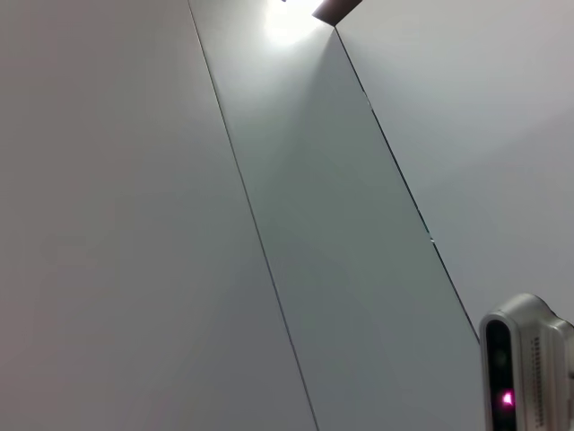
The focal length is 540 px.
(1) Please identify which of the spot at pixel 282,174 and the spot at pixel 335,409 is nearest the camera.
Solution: the spot at pixel 335,409
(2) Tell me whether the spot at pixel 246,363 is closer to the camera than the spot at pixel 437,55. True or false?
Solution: true
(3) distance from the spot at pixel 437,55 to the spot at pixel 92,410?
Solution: approx. 68.7 cm
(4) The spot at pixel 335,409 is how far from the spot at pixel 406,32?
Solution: approx. 59.8 cm
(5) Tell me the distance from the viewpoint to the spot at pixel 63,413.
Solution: approx. 39.3 cm
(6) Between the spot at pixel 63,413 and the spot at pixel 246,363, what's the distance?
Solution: approx. 17.4 cm
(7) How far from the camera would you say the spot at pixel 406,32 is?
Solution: approx. 87.4 cm
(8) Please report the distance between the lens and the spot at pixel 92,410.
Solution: approx. 40.7 cm
